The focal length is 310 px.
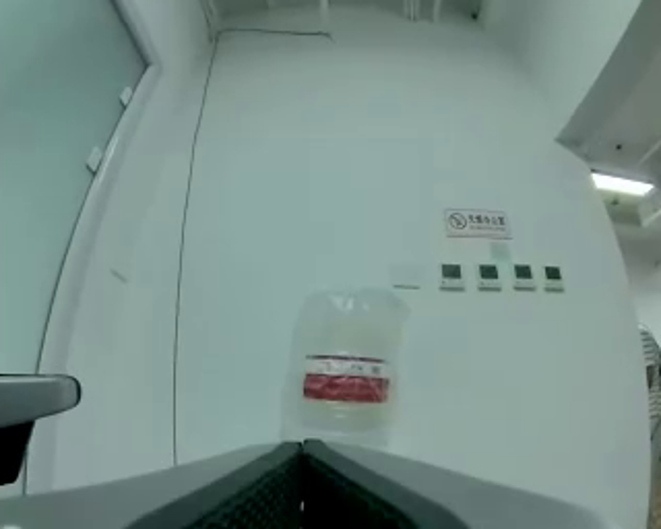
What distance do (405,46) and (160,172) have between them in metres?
1.530

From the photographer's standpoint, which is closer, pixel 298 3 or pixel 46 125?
pixel 46 125

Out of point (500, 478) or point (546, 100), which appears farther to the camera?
point (546, 100)

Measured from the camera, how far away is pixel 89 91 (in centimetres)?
84.4

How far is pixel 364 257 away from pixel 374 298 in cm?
34.0

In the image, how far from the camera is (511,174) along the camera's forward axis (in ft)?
4.050

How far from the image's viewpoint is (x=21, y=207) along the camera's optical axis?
61.8 centimetres

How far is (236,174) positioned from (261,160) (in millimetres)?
121

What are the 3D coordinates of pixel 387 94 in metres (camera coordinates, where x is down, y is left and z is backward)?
(-0.832, -0.285, -1.432)

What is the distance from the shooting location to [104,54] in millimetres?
891

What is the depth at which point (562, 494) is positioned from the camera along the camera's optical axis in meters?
0.748

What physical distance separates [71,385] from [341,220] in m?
1.025

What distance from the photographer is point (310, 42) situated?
1.651 m

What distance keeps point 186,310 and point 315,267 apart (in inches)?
18.33

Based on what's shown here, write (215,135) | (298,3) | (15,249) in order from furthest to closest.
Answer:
(298,3) > (215,135) > (15,249)

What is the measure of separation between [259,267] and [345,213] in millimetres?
372

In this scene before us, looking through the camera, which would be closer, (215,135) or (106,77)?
(106,77)

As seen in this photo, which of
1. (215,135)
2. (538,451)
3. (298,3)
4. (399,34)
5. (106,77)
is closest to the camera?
(538,451)

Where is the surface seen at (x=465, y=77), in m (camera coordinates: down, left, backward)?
(-1.010, -0.739, -1.511)

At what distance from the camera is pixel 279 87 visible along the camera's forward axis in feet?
4.779

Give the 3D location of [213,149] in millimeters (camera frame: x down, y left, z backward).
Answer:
(-513, 506, -1281)

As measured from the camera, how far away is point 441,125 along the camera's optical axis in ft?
4.412

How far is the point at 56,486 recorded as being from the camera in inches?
22.45
